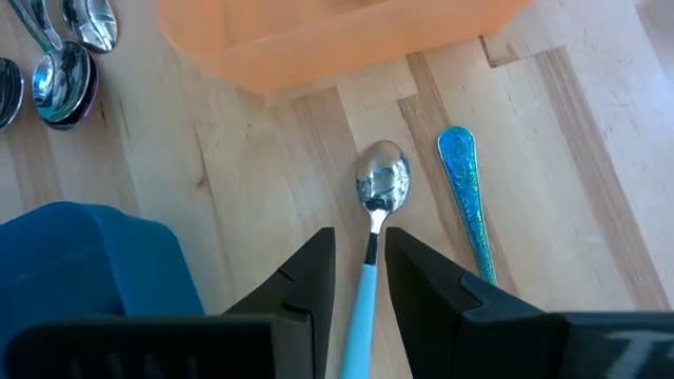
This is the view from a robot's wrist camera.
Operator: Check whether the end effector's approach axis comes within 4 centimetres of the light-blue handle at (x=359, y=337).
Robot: no
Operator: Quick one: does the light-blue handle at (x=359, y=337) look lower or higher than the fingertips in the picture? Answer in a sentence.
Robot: The light-blue handle at (x=359, y=337) is lower in the picture.
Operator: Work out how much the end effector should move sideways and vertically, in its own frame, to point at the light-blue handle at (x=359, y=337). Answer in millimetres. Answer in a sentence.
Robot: The sideways and vertical offset from the gripper's axis to the light-blue handle at (x=359, y=337) is 2 millimetres to the right and 84 millimetres down.
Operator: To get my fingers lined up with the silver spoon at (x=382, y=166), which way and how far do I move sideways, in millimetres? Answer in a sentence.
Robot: Seen from the wrist camera, the silver spoon at (x=382, y=166) is offset from the fingertips by 15 millimetres to the right.
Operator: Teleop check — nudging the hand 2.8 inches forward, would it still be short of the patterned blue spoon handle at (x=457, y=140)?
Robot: yes
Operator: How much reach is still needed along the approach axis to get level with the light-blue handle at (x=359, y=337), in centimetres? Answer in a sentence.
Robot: Ignoring sideways offset, the light-blue handle at (x=359, y=337) is ahead of the fingertips along the approach axis by 4.7 centimetres.
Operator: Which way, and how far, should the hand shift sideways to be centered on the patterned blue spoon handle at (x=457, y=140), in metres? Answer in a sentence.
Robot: The sideways correction needed to align the end effector with the patterned blue spoon handle at (x=457, y=140) is 0.057 metres to the right.
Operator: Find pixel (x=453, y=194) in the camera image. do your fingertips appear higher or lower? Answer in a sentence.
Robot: In the camera image, the fingertips appear lower than pixel (x=453, y=194).
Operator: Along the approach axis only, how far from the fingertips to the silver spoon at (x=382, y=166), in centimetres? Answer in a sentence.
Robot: Only counting the approach direction, the silver spoon at (x=382, y=166) is forward of the fingertip plane by 8.8 centimetres.
